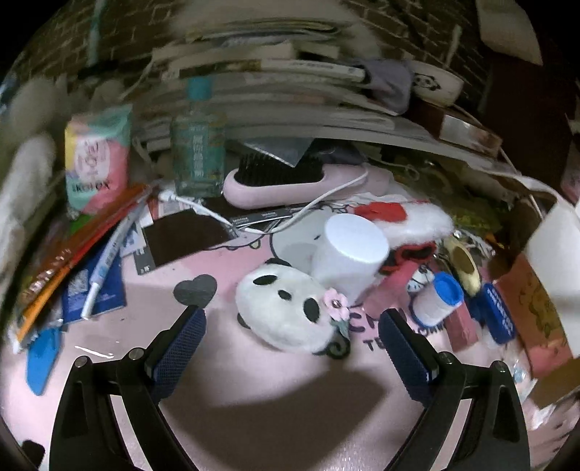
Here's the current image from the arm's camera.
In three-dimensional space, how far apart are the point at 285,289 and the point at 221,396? I'd say 2.7 inches.
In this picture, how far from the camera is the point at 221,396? Somewhere near 3.7 inches.
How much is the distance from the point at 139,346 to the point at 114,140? That's roughly 6.4 inches.
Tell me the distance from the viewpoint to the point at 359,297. It's roughly 6.0 inches from the lens.
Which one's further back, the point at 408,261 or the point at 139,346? That would be the point at 408,261.
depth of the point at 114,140 Depth: 5.0 inches.
